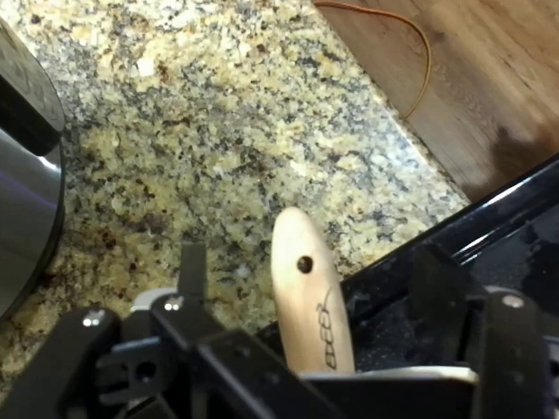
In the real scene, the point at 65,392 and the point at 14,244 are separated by 19.2cm, point to point.
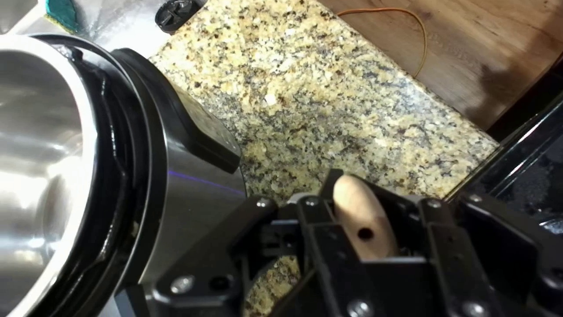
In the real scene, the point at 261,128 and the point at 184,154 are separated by 17.2cm, point to point.
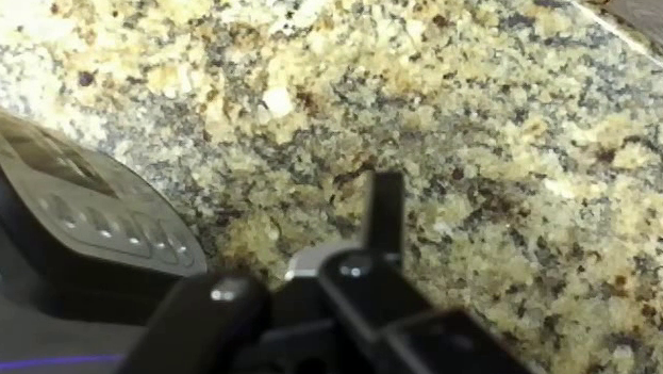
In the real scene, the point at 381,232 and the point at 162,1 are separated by 30.7cm, point to point.
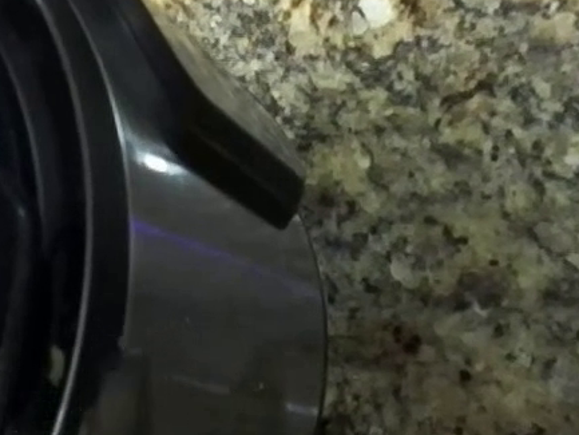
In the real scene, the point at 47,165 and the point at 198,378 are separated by 7.0cm, point to point.
